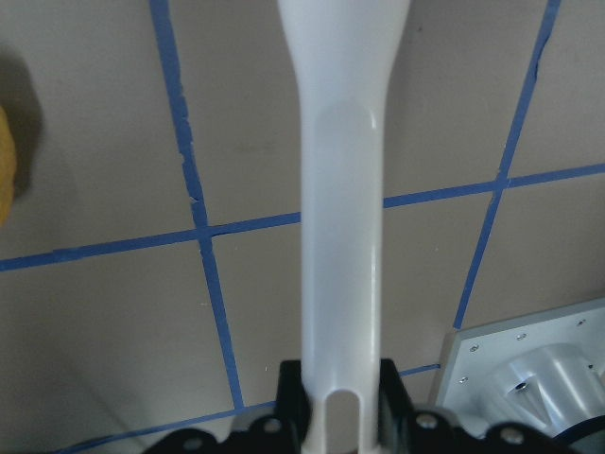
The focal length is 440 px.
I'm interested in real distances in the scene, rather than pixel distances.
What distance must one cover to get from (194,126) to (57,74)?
78 mm

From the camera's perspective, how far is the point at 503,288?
0.452m

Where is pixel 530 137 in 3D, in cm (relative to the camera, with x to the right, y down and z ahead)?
(17.6, -6.9, 34.6)

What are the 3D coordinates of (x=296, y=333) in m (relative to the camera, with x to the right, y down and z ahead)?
(-0.011, 0.105, 0.420)

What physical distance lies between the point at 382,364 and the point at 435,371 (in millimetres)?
412

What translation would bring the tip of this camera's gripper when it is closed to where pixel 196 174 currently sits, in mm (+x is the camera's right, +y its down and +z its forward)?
(-87, -94, 136)

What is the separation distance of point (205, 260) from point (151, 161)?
0.094 meters

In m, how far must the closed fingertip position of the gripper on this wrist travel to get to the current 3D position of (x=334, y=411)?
0.102

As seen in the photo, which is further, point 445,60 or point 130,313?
point 130,313

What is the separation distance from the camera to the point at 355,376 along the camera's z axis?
13.4 centimetres

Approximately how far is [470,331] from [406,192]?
21.9 centimetres

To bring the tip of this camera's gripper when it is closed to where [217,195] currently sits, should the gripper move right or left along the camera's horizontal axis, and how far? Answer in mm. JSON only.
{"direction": "left", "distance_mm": 75}

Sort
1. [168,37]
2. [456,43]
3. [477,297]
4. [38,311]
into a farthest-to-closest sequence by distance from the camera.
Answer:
[477,297]
[38,311]
[456,43]
[168,37]

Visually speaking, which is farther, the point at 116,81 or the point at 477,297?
the point at 477,297

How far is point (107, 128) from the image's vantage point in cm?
26.4

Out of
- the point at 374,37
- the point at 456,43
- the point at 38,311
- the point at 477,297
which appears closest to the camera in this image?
the point at 374,37

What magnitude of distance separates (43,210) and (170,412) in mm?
265

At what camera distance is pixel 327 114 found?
122 mm

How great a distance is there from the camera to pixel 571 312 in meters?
0.499

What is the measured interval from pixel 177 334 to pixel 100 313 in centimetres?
6.6

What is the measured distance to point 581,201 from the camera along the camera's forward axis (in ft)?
1.331

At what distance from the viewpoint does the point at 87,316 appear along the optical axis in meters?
0.348

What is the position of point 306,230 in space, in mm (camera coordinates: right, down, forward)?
(0, 2, 131)

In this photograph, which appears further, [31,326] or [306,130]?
[31,326]

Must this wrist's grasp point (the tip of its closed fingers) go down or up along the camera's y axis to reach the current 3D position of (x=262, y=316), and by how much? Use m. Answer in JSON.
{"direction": "down", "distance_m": 0.023}

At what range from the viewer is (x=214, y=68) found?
10.13 inches

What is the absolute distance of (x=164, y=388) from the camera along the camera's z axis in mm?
424
